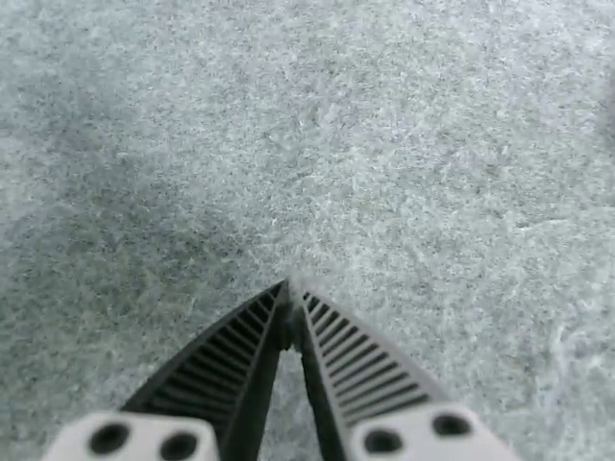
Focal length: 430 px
Q1. Say whether point (323, 39) sits closer to the lens than point (2, 145) does. (Y/N)
A1. N

Q2. I need to know which of point (571, 105) and point (364, 440) is farther from the camera. Reply in plain English.
A2. Point (571, 105), by depth.

Q3. If I drew a straight line from point (96, 289) to point (563, 231), how long would it be? Reply in plain English.
A3. They're about 20.4 centimetres apart.

Q4. Which is the more faraway one, point (96, 289) or point (563, 231)? Reply in plain English.
A4. Point (563, 231) is further away.

Q5. the depth at point (7, 20)? Reply in plain English.
A5. That's 21.5 centimetres.

Q6. How far are point (323, 39) and point (364, 440) from each other? Reply in plain English.
A6. I get 20.4 centimetres.

Q7. What's the spatial distance between point (2, 145) and point (571, 105)? Reply in plain English.
A7. Around 27.6 centimetres, point to point.

